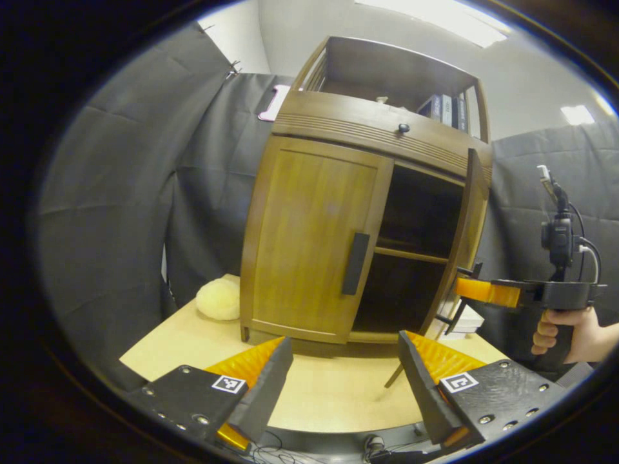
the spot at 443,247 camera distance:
567 mm
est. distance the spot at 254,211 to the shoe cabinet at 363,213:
231 mm
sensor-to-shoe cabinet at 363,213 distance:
418 mm
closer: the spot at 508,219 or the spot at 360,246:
the spot at 360,246
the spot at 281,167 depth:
417 mm
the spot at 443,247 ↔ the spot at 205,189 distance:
1117 mm
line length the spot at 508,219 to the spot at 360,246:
815 mm
